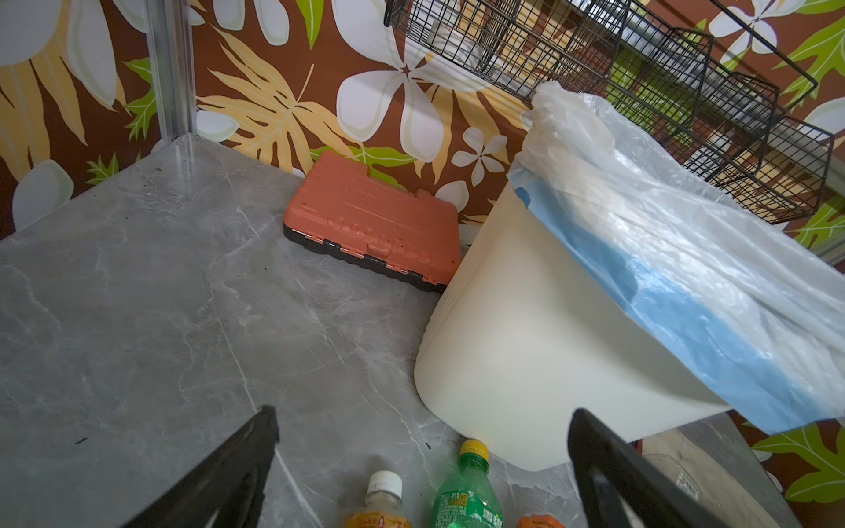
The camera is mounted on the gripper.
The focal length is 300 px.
[request] Give me the side offset to the green-labelled bottle, measured from the fingertips. [meters]
[reply] Roughly 0.041 m to the right for the green-labelled bottle.
[request] Determine whether the white-and-blue bag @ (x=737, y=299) is positioned to the right of the gripper in the frame.
[reply] Yes
[request] Camera distance of the white-and-blue bag in meters?
[reply] Roughly 0.132 m.
